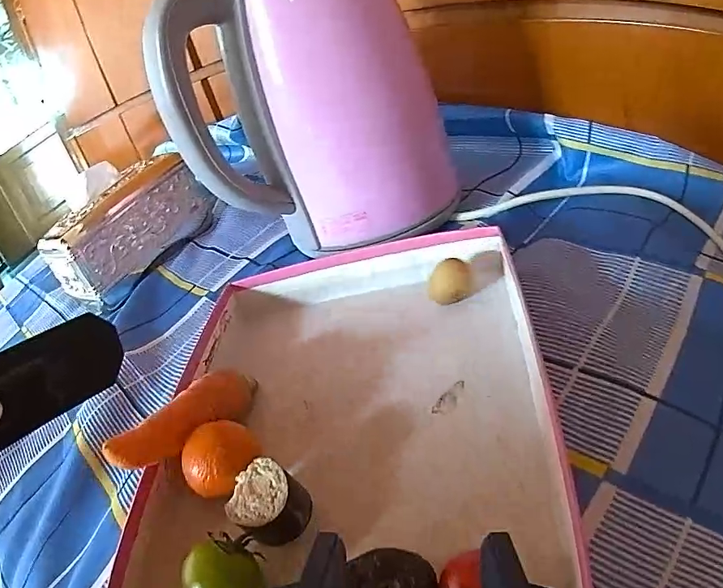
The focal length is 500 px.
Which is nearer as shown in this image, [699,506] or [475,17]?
[699,506]

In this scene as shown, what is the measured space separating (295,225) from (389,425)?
0.621 ft

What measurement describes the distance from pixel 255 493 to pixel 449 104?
0.425 meters

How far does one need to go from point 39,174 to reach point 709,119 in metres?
4.344

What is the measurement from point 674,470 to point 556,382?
0.073 m

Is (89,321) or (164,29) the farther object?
(164,29)

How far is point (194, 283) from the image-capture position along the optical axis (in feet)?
1.459

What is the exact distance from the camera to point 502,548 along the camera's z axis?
96 mm

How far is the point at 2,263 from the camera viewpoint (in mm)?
3330

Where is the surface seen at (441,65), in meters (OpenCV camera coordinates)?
(0.075, -0.242, 0.477)

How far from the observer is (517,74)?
427 millimetres

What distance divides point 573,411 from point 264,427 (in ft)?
0.513

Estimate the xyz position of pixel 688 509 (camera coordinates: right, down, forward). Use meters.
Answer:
(0.132, 0.081, 0.155)

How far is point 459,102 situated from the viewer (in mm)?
487

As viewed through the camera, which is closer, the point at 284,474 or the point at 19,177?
the point at 284,474

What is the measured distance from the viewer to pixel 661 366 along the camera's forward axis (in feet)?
0.711

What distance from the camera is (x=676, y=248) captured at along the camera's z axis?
275mm

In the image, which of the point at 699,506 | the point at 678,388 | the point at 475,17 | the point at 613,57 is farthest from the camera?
the point at 475,17

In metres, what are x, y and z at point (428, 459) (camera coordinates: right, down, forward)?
(0.029, 0.072, 0.207)

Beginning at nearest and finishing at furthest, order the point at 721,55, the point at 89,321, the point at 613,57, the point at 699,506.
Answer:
the point at 89,321 → the point at 699,506 → the point at 721,55 → the point at 613,57

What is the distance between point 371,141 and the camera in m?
0.323

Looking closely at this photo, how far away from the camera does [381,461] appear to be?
21.4 cm

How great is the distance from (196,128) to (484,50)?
29.1cm
